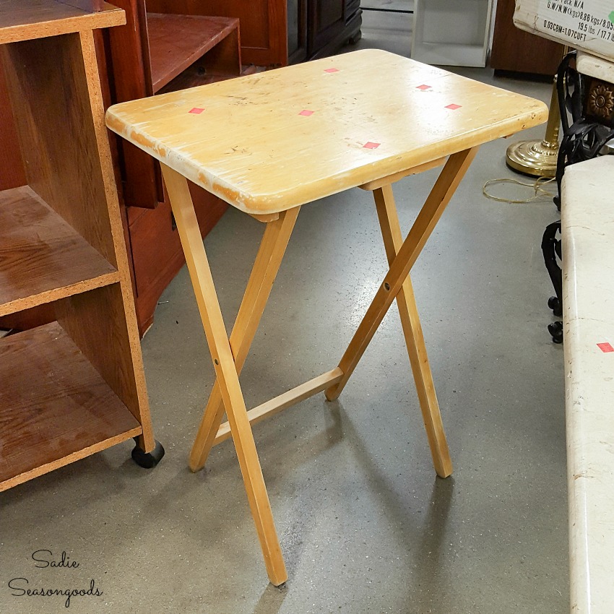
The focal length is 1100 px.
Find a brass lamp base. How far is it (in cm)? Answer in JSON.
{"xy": [538, 149], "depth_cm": 326.6}
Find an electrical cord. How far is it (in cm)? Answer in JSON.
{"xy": [532, 186], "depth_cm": 317.0}
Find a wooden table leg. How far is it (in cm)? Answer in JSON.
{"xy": [225, 372], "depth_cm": 169.0}
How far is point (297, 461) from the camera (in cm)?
204.9
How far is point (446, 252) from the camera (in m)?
2.767
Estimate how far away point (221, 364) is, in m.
1.683
